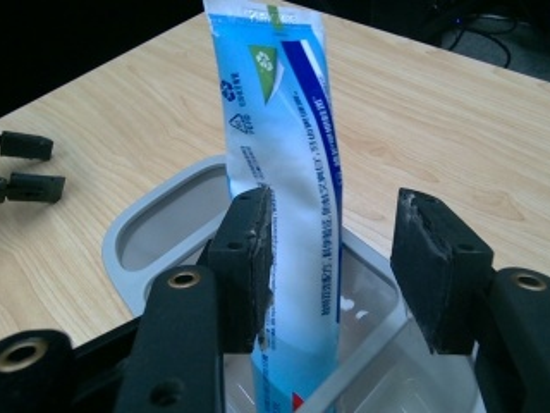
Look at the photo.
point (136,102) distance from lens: 43.5 centimetres
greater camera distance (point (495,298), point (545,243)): Point (545,243)
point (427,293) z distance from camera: 8.0 centimetres
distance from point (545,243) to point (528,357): 24.1 centimetres
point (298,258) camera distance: 12.9 centimetres
